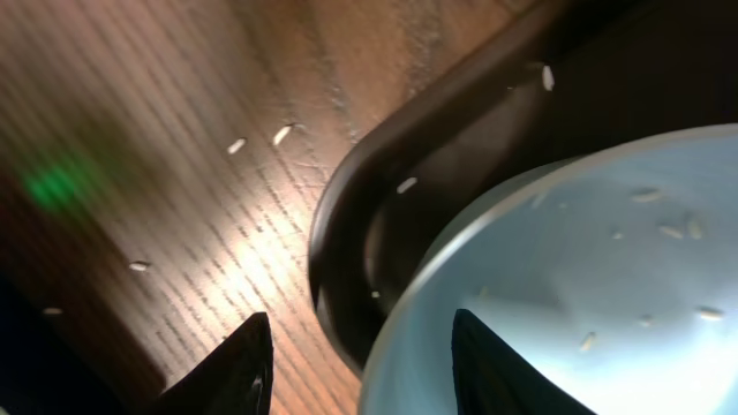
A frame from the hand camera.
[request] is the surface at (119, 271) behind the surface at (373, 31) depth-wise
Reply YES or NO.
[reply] YES
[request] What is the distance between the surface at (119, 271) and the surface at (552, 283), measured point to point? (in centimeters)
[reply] 13.9 centimeters
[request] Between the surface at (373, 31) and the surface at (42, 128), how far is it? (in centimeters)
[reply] 10.8 centimeters
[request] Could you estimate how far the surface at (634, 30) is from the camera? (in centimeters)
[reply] 9.6 centimeters
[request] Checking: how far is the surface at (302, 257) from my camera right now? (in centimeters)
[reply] 12.0 centimeters
